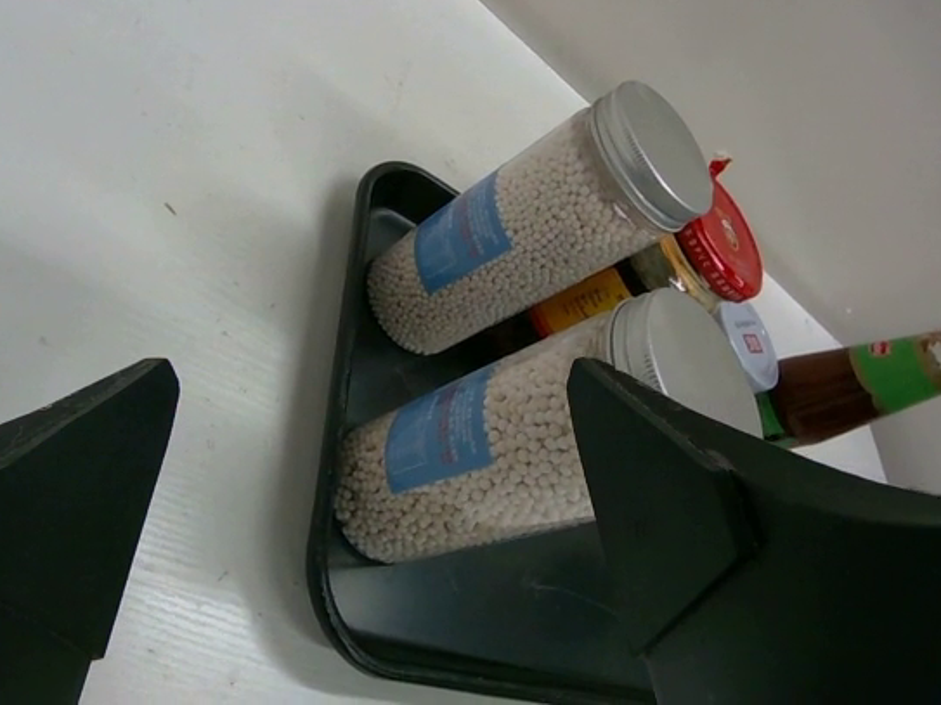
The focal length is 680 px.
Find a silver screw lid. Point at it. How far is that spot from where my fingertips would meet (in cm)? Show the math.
Where the fingertips would meet: at (369, 374), depth ≈ 14.9 cm
Silver screw lid: at (652, 155), depth ≈ 23.3 cm
Forward = object depth − fingertip depth = 23.3 − 14.9 = 8.4 cm
Right of the fingertips ≈ 9.5 cm
Down from the fingertips ≈ -6.6 cm
Total distance = √(forward² + right² + down²) = √(8.4² + 9.5² + (-6.6)²) = 14.3 cm
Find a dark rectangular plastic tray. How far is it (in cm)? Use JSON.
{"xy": [510, 619], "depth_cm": 30.6}
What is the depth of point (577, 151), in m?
0.244
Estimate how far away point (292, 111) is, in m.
0.351
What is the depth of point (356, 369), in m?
0.307
